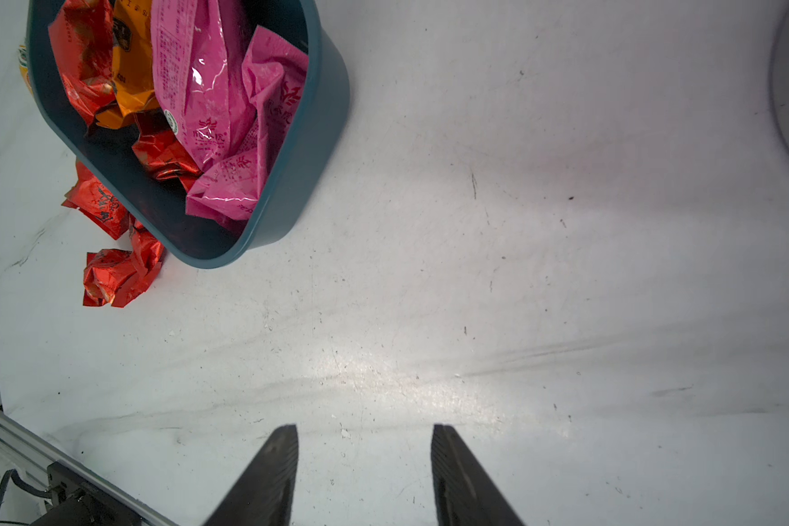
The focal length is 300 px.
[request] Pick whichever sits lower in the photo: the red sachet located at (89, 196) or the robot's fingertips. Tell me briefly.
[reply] In the photo, the robot's fingertips appear lower than the red sachet located at (89, 196).
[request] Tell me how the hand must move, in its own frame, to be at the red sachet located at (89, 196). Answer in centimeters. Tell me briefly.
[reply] 24.7cm left, 2.4cm up and 20.1cm forward.
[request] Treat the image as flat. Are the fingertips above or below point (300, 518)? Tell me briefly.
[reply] The fingertips appear above point (300, 518) in the image.
